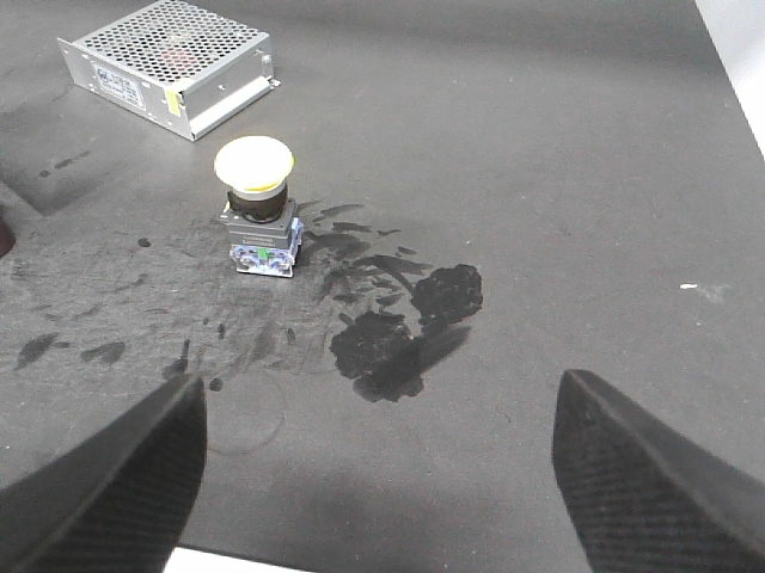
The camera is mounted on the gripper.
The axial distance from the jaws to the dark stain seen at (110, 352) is 17 cm.
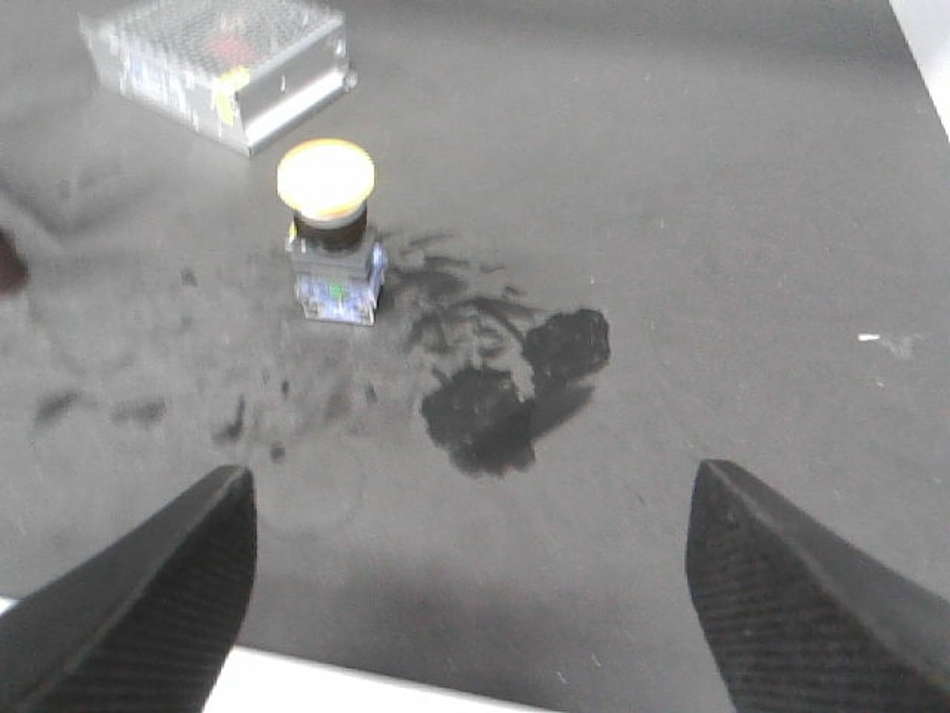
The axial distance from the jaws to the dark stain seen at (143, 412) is 17 cm.
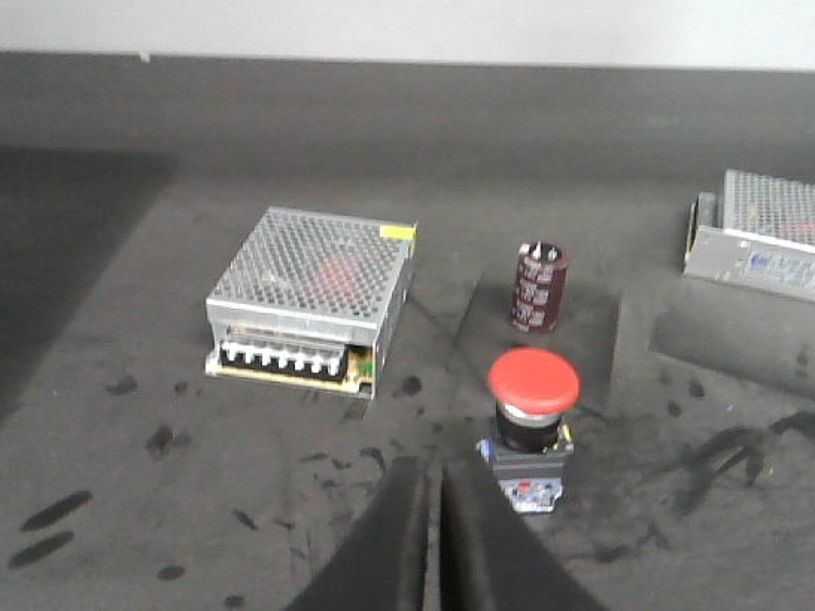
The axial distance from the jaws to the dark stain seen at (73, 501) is 19 cm.
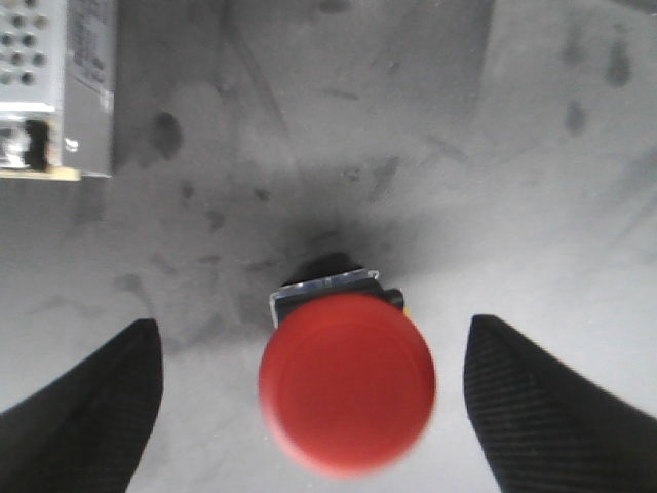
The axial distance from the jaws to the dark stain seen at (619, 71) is 9 cm.
